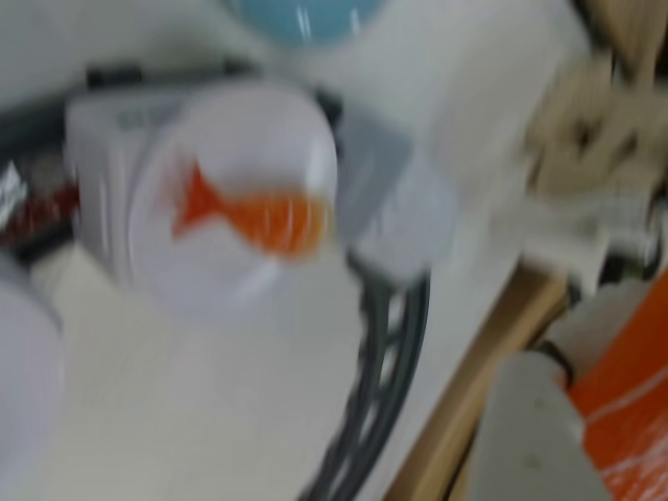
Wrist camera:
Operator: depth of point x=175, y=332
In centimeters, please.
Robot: Looks like 28.0 centimeters.
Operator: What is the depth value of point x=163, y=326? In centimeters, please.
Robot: I'd estimate 27.4 centimeters.
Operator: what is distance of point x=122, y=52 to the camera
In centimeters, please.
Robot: It's about 22.8 centimeters away.
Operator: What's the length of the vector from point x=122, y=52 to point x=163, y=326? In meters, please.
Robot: Somewhere around 0.109 meters.
